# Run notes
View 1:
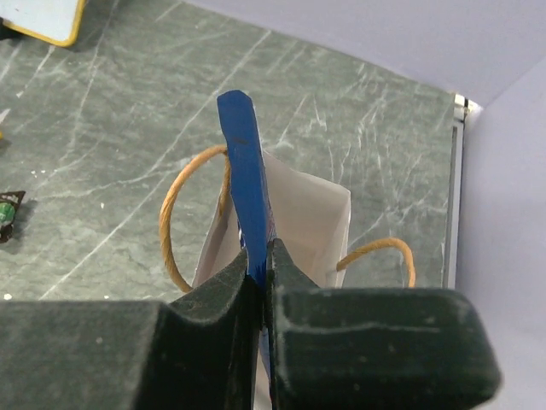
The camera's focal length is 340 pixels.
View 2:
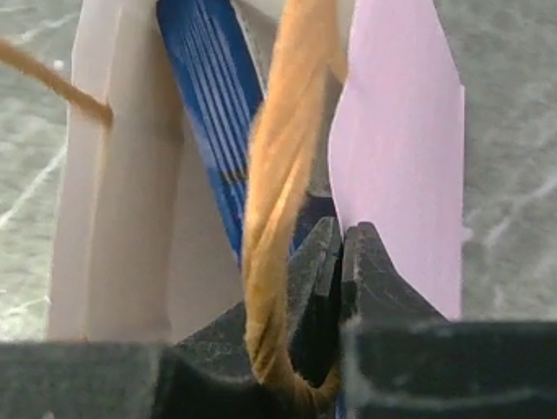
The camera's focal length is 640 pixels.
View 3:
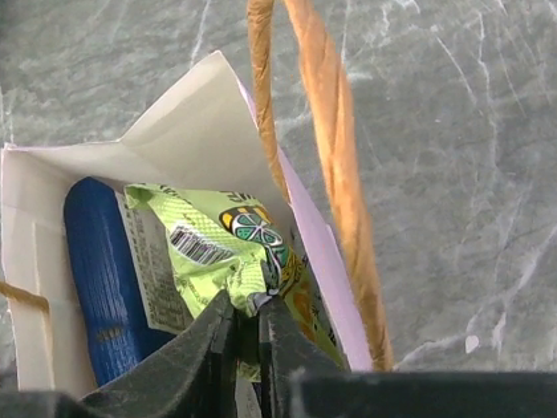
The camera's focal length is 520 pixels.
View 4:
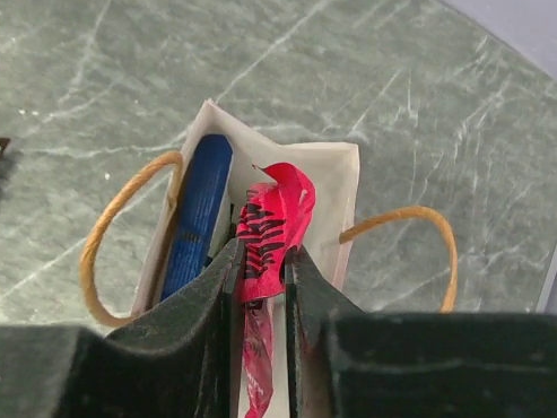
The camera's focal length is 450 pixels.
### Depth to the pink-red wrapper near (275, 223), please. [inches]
5.9 inches

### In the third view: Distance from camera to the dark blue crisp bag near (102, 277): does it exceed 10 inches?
no

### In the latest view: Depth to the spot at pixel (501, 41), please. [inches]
20.0 inches

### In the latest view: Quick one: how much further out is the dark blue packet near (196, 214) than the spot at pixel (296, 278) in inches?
4.9 inches

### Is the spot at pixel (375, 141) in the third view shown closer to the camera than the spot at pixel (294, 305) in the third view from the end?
no

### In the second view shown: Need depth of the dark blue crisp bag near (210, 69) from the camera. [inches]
7.2 inches

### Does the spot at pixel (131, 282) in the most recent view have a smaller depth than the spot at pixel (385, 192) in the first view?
yes

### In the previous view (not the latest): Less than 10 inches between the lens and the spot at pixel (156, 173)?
yes

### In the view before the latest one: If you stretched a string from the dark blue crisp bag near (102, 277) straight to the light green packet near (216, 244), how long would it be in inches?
2.2 inches

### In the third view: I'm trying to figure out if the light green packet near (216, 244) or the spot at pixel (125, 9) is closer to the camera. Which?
the light green packet near (216, 244)

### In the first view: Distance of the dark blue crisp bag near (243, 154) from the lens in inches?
5.8 inches

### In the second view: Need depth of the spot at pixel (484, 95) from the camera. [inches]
13.2 inches

